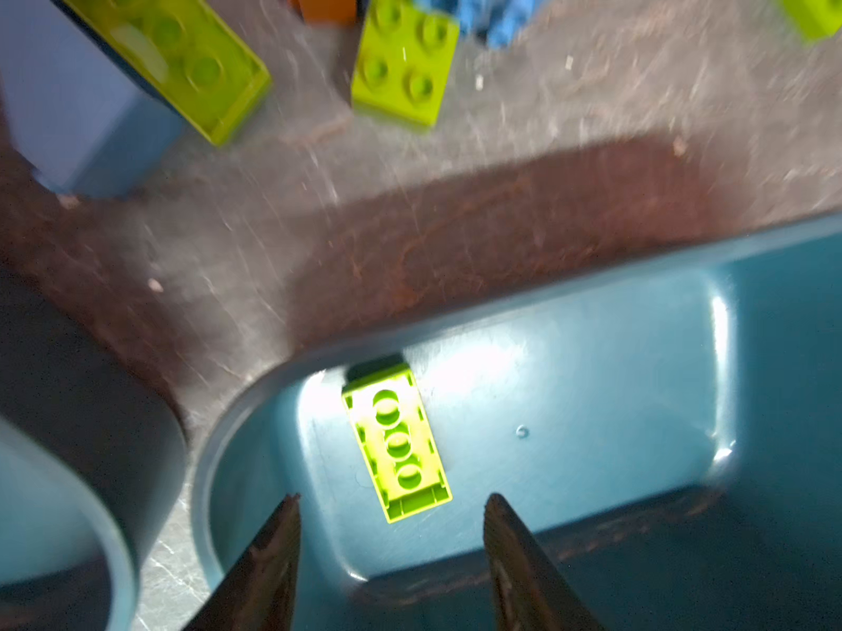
How much further along its pointing direction must the tool tip go to reach the level of the small green brick at pixel [408, 38] in centimeters?
About 8.7 cm.
What's the left-right separation from the fingertips to the small green brick at pixel [408, 38] in centimeters?
Looks like 0.7 cm right.
